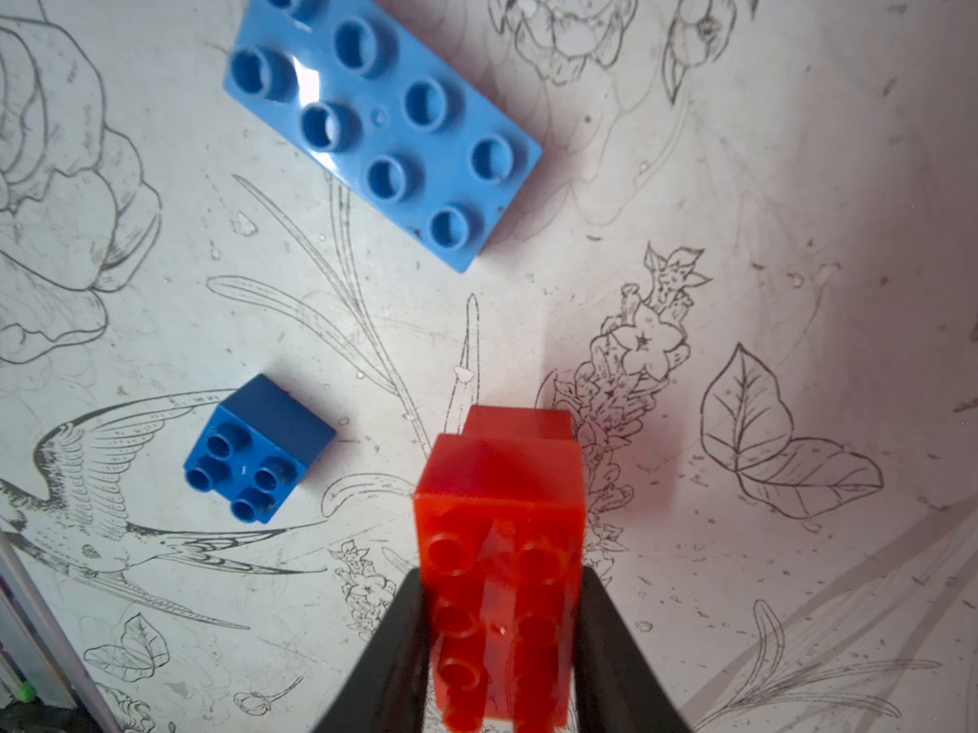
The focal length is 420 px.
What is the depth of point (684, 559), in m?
0.148
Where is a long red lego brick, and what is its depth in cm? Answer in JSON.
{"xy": [499, 507], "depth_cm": 7.5}
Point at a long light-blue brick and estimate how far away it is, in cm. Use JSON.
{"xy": [378, 122], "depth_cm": 8.8}
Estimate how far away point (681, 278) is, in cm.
11.1
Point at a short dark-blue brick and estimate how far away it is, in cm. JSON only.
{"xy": [258, 447], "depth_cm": 12.7}
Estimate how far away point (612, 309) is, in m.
0.117
